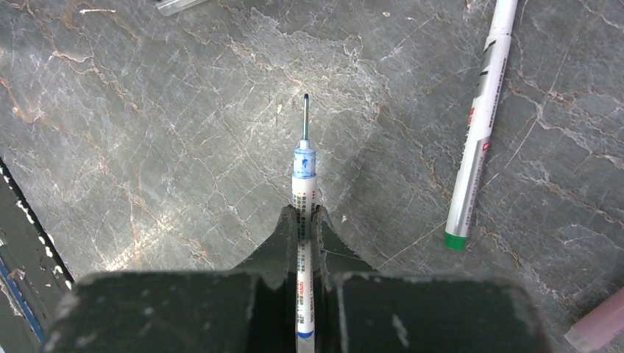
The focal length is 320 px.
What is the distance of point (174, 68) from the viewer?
8.04 inches

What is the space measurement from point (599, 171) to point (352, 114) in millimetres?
114

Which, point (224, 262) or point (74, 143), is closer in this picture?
point (224, 262)

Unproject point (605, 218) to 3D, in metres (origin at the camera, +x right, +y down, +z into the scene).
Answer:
(0.131, 0.018, 0.140)

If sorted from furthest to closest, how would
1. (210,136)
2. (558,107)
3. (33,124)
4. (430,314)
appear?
(33,124), (210,136), (558,107), (430,314)

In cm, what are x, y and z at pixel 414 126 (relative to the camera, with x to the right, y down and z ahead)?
(5.3, -2.6, 16.1)

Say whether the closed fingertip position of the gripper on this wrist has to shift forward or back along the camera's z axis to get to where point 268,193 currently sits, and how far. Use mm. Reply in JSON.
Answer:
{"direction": "forward", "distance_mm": 42}

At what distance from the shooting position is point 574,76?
0.454 ft

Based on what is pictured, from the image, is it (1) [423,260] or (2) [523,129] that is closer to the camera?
(2) [523,129]

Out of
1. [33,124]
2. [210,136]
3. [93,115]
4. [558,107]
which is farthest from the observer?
[33,124]

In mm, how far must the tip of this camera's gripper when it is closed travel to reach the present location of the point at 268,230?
53

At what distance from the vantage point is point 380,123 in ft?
0.547

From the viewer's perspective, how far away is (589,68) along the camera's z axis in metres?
0.136

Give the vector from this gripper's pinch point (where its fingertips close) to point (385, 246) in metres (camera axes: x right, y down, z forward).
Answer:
(0.042, 0.021, 0.023)

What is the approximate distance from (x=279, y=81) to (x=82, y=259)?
212 mm

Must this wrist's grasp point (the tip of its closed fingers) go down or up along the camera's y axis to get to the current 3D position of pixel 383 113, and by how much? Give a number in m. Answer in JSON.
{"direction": "up", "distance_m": 0.050}

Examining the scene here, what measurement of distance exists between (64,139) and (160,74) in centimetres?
10.4

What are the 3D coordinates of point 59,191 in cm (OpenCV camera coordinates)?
(-19.9, 1.1, 25.0)

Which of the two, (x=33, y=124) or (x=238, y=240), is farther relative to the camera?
(x=33, y=124)

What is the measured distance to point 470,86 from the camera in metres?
0.152

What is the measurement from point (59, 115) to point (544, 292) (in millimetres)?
333

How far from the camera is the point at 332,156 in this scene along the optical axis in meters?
0.177

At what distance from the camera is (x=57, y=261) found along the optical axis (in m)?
0.260

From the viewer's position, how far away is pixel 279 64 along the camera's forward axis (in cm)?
18.1

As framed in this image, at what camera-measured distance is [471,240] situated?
0.158 metres
